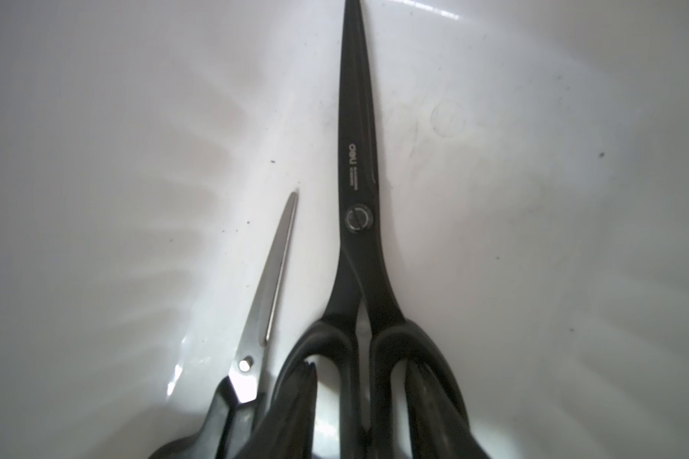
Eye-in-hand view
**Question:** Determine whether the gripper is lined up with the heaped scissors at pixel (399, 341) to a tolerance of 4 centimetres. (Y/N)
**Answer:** Y

